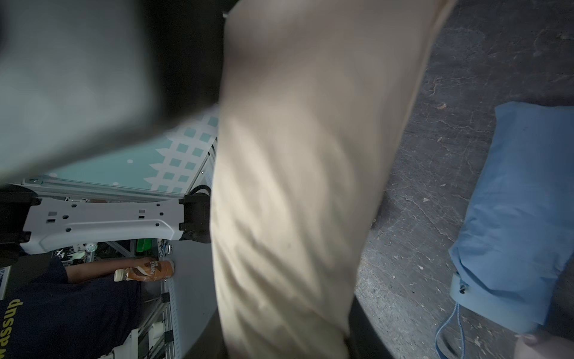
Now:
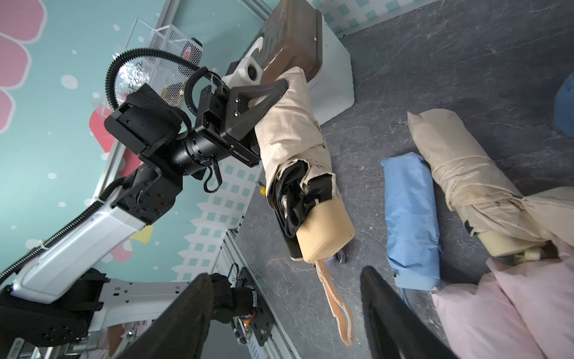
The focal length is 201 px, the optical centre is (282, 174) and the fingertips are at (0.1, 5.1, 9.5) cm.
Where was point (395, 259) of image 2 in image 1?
[475, 272]
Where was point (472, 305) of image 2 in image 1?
out of view
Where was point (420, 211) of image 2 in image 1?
[563, 222]
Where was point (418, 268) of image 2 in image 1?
[516, 303]
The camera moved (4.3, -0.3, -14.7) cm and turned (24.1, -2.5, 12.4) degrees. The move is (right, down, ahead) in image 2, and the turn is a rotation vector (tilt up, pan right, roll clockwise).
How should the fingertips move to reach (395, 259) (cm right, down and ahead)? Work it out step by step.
Match in image 1: (475, 272)
Lens distortion: small
Without the rotation = (475, 272) rotated by (-24.1, 2.5, -12.4) degrees = (597, 350)
Parallax in x = 597 - 395 = 202 px
Pixels from centre = 597 - 282 = 315 px
Depth = (focal length * move right - pixels from centre * move ahead) / parallax = (201 * 4.3 - 315 * (-14.7)) / 202 = (864.3 - (-4630.5)) / 202 = 5494.8 / 202 = 27.2 cm
Right of the camera ~ 15.5 cm
Down from the camera ~ 10.8 cm
From the fingertips = (right, down, depth) - fingertips = (15.5, 10.8, 27.2) - (0.1, 5.1, 9.5) = (15.4, 5.7, 17.7) cm
Would closing now pinch that exact spot? no
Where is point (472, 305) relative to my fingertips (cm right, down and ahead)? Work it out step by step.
Match in image 1: out of view, so can't triangulate
Depth by eye ~ 21.2 cm
Right of the camera ~ 20.1 cm
Down from the camera ~ 13.0 cm
From the fingertips = (right, down, depth) - fingertips = (20.1, 13.0, 21.2) - (0.1, 5.1, 9.5) = (20.0, 7.9, 11.7) cm
Would closing now pinch that exact spot? no
